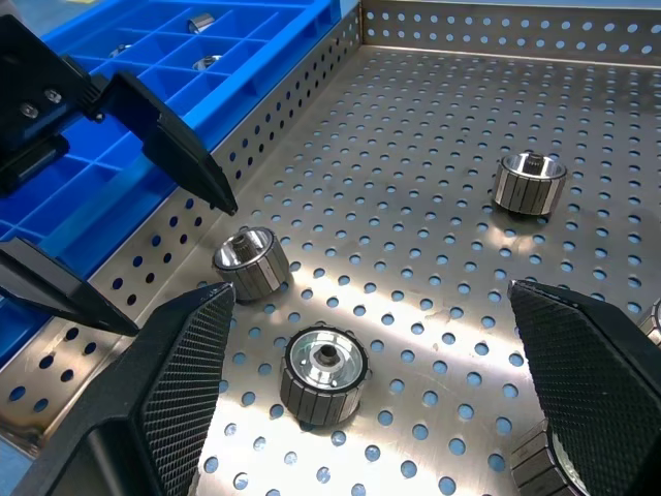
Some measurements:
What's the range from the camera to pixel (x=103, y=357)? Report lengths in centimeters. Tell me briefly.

Pixel (x=103, y=357) is at a depth of 22.2 cm.

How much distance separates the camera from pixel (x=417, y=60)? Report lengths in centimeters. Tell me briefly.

Seen from the camera, pixel (x=417, y=60) lies at a depth of 40.2 cm.

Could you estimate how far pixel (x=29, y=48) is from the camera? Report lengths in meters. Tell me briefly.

Measured from the camera, pixel (x=29, y=48) is 0.147 m away.

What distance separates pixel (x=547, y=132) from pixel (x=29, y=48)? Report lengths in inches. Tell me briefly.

The distance of pixel (x=547, y=132) from pixel (x=29, y=48) is about 12.6 in.

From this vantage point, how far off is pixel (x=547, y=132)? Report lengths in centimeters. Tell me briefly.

In camera coordinates, pixel (x=547, y=132) has a depth of 30.8 cm.

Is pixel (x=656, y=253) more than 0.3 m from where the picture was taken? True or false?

False.

